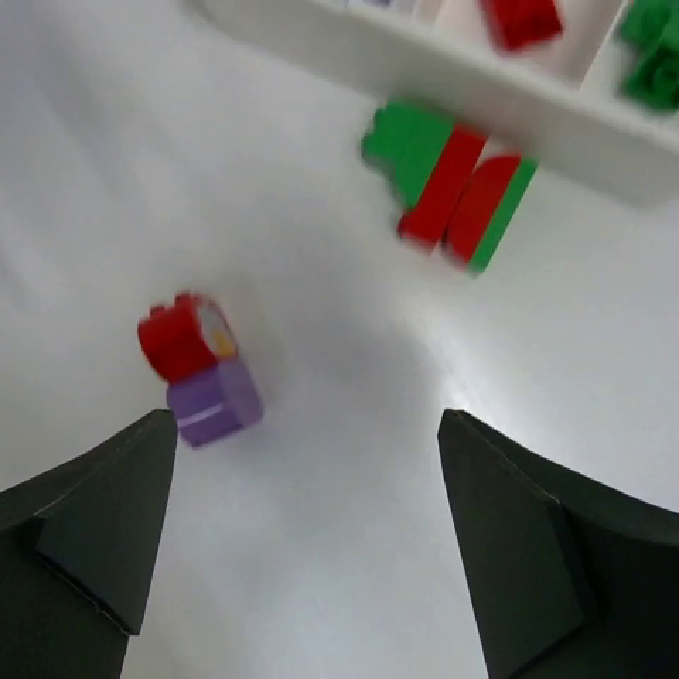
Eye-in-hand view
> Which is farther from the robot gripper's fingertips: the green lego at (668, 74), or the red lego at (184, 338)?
The green lego
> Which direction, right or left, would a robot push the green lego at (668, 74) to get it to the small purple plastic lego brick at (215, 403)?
Left
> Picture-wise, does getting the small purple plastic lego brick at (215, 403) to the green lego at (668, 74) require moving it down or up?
Up
